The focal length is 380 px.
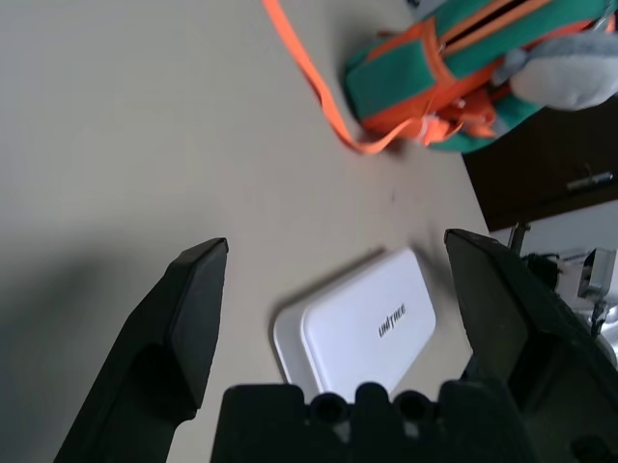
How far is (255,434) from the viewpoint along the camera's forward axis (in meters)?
0.06

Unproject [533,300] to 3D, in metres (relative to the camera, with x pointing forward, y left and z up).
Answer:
(0.081, -0.048, -0.014)

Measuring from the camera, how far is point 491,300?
93mm

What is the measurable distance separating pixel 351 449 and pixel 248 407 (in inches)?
0.69

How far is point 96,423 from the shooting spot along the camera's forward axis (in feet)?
0.21

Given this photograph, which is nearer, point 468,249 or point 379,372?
point 468,249

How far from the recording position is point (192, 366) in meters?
0.09

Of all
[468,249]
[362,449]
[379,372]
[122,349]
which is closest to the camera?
[362,449]

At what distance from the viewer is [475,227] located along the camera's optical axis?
74.3 cm

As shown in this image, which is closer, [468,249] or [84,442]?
[84,442]

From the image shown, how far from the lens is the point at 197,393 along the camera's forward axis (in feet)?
0.30

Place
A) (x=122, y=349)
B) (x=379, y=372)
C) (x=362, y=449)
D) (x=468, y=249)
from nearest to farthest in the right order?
(x=362, y=449) < (x=122, y=349) < (x=468, y=249) < (x=379, y=372)

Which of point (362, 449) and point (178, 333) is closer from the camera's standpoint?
point (362, 449)

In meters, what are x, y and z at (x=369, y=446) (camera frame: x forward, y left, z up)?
(0.054, -0.008, -0.030)

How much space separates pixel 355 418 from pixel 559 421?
4.2 centimetres

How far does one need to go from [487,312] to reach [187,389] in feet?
0.24

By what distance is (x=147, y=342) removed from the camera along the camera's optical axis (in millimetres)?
77

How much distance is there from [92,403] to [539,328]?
0.276ft

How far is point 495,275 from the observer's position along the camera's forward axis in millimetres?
91

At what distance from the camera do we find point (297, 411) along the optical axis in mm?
60

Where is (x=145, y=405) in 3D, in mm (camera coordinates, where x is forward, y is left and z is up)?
(76, 33, -35)

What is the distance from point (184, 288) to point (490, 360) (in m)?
0.08
